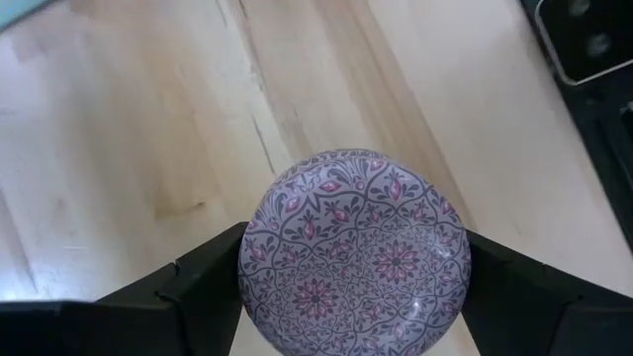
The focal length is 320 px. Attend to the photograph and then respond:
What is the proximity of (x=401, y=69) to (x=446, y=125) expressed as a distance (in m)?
0.040

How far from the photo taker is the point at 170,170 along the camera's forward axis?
0.635ft

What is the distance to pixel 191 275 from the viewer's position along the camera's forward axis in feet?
0.225

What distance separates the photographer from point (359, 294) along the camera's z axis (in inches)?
3.22

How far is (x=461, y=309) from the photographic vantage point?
93mm

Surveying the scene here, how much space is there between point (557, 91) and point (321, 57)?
127 mm

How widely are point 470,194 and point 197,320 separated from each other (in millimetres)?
151

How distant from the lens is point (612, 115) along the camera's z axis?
5.76 inches

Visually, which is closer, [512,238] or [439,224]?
[439,224]

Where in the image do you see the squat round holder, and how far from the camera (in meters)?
(354,250), 0.080 meters

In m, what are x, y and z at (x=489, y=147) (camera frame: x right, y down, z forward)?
(0.091, -0.018, 0.171)

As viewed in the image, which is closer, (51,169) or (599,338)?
(599,338)

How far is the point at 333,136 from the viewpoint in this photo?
18.2cm

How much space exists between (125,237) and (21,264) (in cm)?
7.6

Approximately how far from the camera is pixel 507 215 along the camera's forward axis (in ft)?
0.553

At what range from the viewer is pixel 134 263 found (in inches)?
7.67

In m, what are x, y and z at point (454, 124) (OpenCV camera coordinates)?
(0.073, -0.031, 0.173)

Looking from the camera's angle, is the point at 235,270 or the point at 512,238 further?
the point at 512,238
